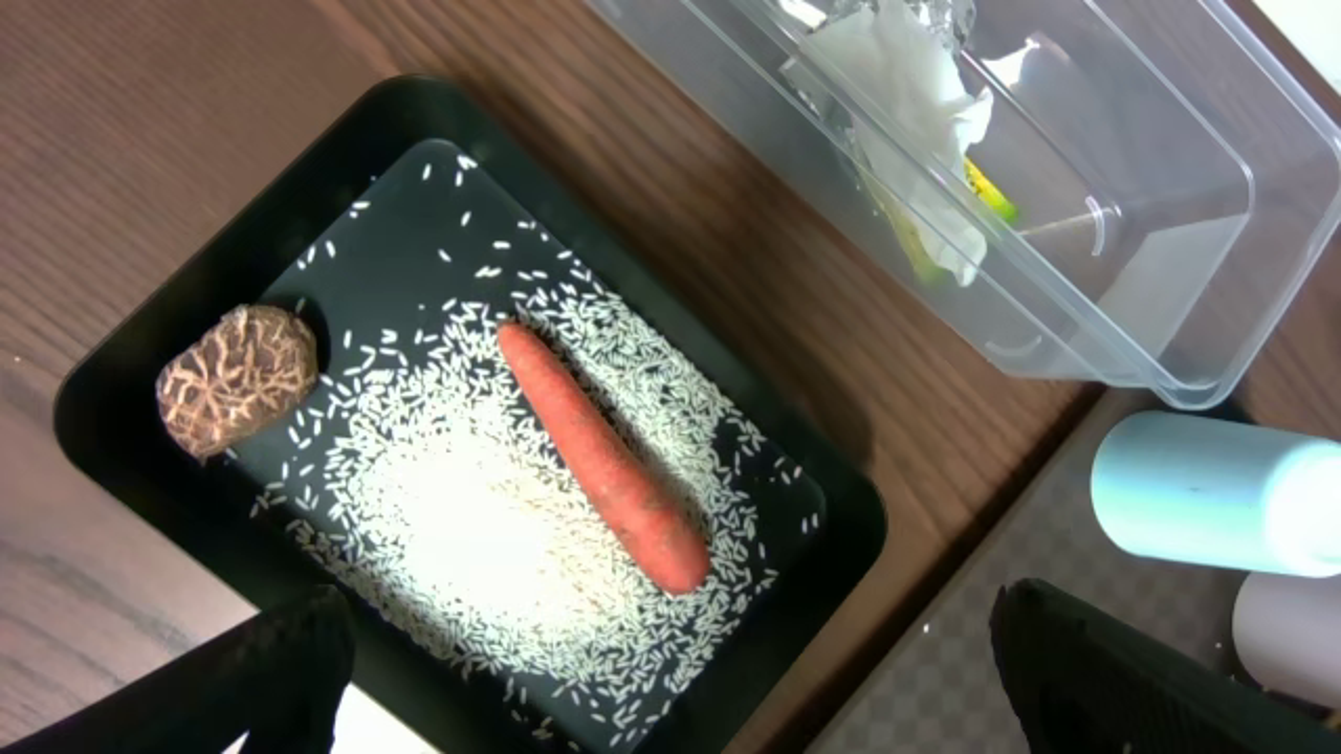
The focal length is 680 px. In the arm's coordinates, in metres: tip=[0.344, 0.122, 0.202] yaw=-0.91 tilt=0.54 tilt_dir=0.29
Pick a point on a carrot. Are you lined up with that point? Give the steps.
Carrot: at (640, 512)
Going straight down, the gripper lands at: (572, 477)
Error right in the image ≈ 0.027 m
Error up in the image ≈ -0.013 m
Image right, in the arm's axes = (cos(yaw), sin(yaw)) = (cos(-0.91), sin(-0.91)) = (0.614, -0.790)
Image up, in the arm's axes = (-sin(yaw), cos(yaw)) = (0.790, 0.614)
Move = error right × image right + error up × image up = 0.027 × (0.614, -0.790) + (-0.013) × (0.790, 0.614) = (0.006, -0.029) m
New position = tip + move = (0.344, 0.122) + (0.006, -0.029) = (0.350, 0.093) m
Distance to move = √(0.006² + (-0.029)²) = 0.030 m
Lined up (within 0.02 m)? 0.030 ≥ 0.02, so no
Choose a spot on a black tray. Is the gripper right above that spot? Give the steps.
Black tray: at (189, 499)
Going straight down, the gripper lands at: (572, 477)
Error right in the image ≈ -0.149 m
Error up in the image ≈ -0.009 m
Image right, in the arm's axes = (cos(yaw), sin(yaw)) = (cos(-0.91), sin(-0.91)) = (0.614, -0.790)
Image up, in the arm's axes = (-sin(yaw), cos(yaw)) = (0.790, 0.614)
Move = error right × image right + error up × image up = -0.149 × (0.614, -0.790) + (-0.009) × (0.790, 0.614) = (-0.099, 0.112) m
New position = tip + move = (0.344, 0.122) + (-0.099, 0.112) = (0.245, 0.234) m
Distance to move = √((-0.099)² + 0.112²) = 0.149 m
Lined up (within 0.02 m)? 0.149 ≥ 0.02, so no
